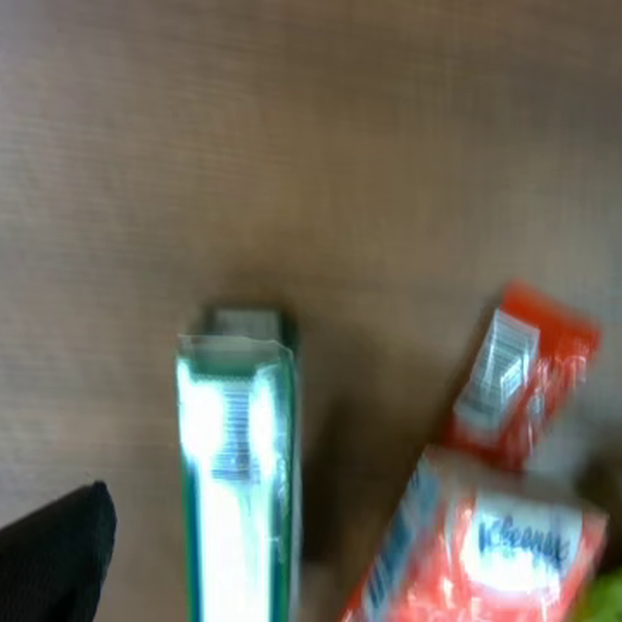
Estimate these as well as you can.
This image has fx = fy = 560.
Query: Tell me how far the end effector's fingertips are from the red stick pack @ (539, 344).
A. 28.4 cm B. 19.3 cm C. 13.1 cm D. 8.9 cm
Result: D
